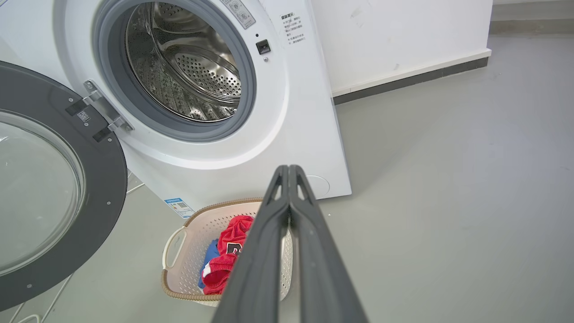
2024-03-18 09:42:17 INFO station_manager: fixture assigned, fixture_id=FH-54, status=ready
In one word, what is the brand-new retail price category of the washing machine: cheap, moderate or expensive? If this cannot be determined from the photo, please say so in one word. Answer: Unknown
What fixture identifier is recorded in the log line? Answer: The identifier is FH-54.
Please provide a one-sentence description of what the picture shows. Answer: A gripper is positioned in front of a white front-loading washing machine with its door open, beside a basket holding red and blue fabric on a grey floor.
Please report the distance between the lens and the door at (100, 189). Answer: Approximately 20.0 inches
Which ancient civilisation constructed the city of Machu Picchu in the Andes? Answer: Machu Picchu was constructed by the Inca civilisation.
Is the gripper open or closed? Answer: The gripper is closed.
